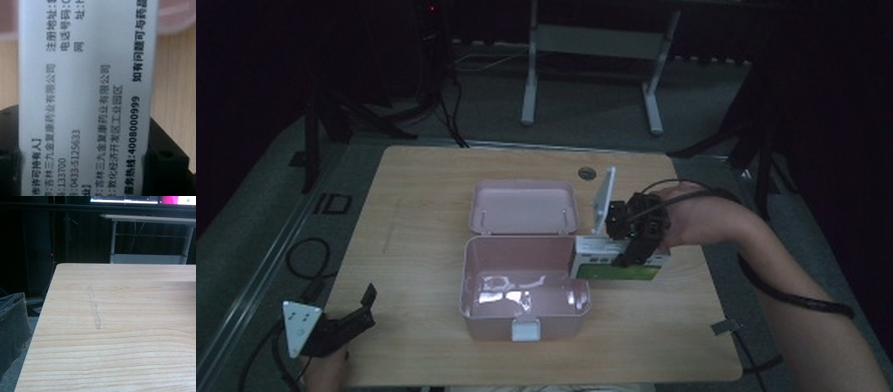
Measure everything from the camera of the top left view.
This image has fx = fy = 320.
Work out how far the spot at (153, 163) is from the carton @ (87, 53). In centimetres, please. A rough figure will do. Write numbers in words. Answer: Three centimetres.
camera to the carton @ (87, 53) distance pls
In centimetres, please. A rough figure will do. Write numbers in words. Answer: Seven centimetres.
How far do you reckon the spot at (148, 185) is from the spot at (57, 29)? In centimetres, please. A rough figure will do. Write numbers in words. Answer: Four centimetres.
